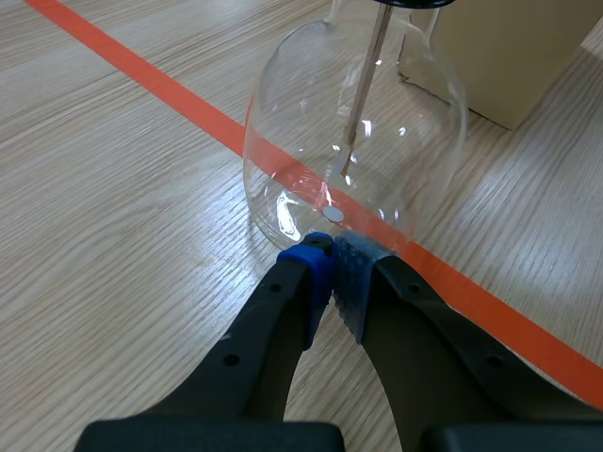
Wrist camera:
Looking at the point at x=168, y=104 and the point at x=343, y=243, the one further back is the point at x=168, y=104.
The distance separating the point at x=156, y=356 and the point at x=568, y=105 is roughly 33.3 centimetres.
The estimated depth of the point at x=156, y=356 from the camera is 15.5 centimetres.
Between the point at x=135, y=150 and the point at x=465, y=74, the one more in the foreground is the point at x=135, y=150.
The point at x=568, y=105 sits 28.4 centimetres from the camera.
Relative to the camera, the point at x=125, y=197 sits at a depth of 19.8 centimetres.
